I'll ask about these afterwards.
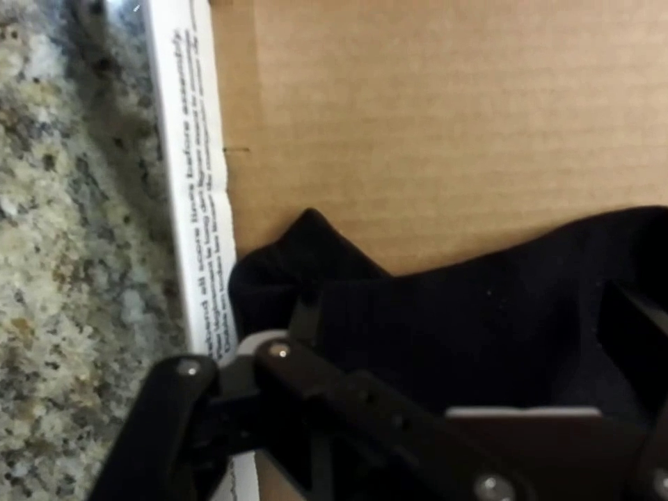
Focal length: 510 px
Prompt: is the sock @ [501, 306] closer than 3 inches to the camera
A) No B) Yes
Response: A

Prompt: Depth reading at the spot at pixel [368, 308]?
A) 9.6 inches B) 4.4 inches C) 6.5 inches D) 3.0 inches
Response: C

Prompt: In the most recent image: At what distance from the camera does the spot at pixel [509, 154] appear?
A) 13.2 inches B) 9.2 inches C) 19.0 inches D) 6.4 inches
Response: D

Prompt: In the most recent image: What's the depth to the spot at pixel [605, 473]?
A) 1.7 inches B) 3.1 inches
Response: B

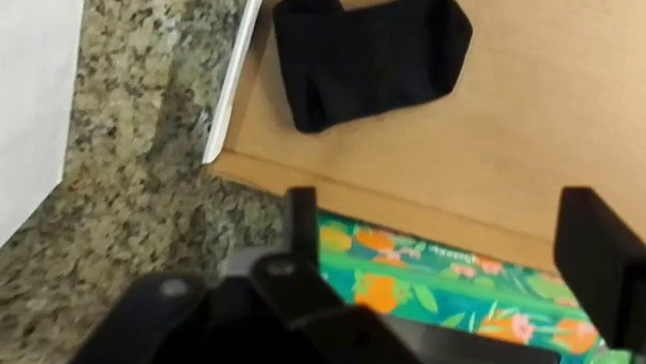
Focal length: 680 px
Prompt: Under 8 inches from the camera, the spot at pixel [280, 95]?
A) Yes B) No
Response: B

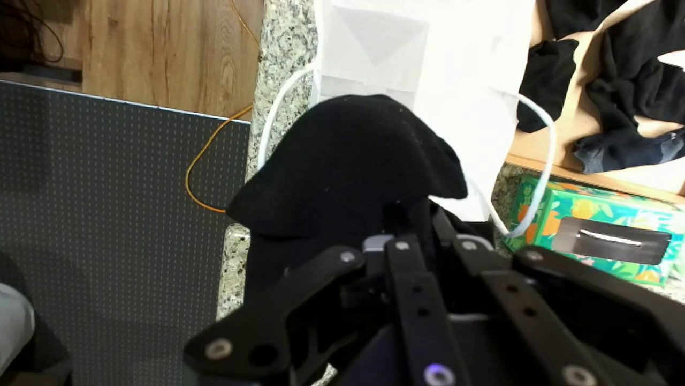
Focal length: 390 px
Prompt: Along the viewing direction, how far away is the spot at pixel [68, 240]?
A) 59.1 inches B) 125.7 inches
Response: A

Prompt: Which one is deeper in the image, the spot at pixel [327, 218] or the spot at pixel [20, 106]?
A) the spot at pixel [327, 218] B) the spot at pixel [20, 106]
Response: B

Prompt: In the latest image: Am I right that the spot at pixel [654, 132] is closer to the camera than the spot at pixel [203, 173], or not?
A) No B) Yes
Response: B

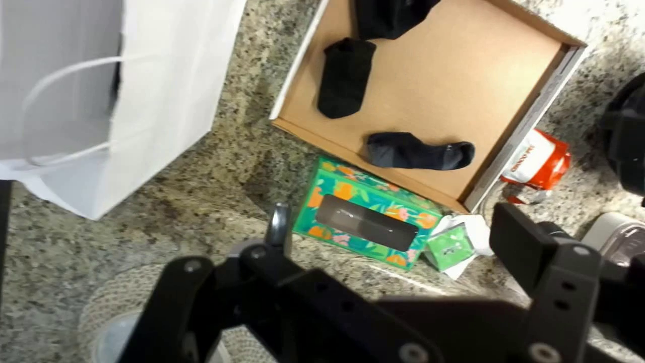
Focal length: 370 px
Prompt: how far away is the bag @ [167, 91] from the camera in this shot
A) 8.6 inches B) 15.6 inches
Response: B

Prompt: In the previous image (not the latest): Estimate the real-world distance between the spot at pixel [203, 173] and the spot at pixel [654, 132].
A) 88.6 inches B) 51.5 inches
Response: B

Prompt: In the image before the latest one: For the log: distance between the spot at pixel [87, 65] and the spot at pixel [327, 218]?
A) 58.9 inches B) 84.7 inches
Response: A

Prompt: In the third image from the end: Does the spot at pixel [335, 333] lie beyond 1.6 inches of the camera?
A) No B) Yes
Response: B

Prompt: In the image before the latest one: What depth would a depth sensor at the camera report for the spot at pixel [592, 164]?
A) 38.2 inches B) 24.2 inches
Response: B

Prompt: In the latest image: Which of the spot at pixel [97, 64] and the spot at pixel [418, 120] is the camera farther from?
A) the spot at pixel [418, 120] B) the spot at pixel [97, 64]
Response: A

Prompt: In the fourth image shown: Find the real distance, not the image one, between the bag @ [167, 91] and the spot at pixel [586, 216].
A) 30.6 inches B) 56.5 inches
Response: A

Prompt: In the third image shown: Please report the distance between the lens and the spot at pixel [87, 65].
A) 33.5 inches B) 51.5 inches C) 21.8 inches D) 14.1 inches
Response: B

